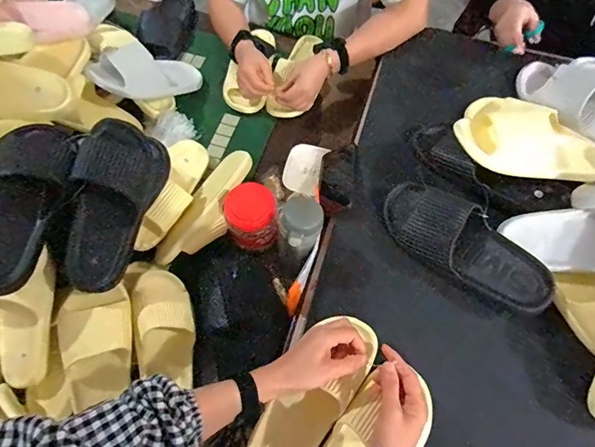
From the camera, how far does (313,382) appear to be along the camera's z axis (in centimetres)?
46.4

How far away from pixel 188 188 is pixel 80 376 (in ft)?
1.223

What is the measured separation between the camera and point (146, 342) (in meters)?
0.604

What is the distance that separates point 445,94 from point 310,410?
635 mm

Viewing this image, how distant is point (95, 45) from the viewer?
2.634 feet

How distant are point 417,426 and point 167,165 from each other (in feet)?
1.822

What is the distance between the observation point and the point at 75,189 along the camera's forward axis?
1.854ft

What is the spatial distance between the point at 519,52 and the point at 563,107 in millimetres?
144

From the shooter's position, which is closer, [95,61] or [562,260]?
[562,260]

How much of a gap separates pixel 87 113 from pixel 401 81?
632 mm

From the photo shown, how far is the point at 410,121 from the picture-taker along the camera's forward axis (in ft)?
2.425

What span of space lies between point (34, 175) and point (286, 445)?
0.515 m

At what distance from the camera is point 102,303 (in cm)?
59.6

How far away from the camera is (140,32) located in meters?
0.932

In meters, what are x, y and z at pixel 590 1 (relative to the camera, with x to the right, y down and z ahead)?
(0.674, -0.509, 0.885)

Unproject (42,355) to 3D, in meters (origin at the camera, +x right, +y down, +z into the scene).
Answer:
(-0.396, 0.206, 0.599)

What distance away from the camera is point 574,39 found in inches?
37.22

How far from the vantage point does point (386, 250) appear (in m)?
0.641

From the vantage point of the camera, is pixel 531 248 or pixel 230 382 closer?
pixel 230 382

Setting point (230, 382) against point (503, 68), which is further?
point (503, 68)

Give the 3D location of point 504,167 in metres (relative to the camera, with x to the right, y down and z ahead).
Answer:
(0.325, -0.087, 0.604)

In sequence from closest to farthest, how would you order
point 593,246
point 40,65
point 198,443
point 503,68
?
point 198,443
point 593,246
point 40,65
point 503,68

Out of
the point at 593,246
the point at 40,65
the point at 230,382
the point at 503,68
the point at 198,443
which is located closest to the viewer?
the point at 198,443
